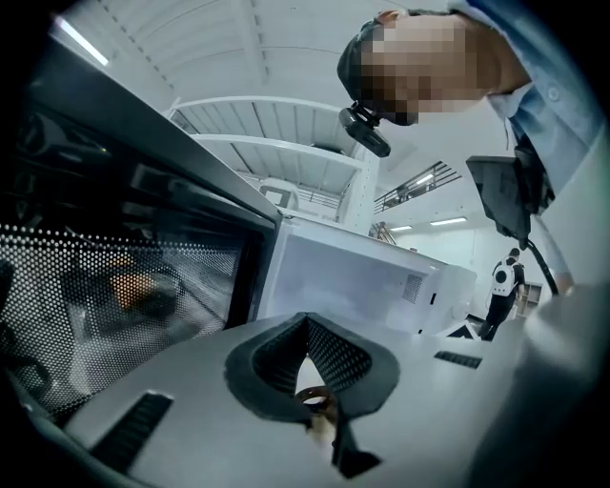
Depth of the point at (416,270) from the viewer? 21.9 centimetres, roughly.
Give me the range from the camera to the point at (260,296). Somewhere near 21.1 centimetres.
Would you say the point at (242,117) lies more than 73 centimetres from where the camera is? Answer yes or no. Yes
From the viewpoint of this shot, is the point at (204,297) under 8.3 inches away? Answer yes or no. Yes
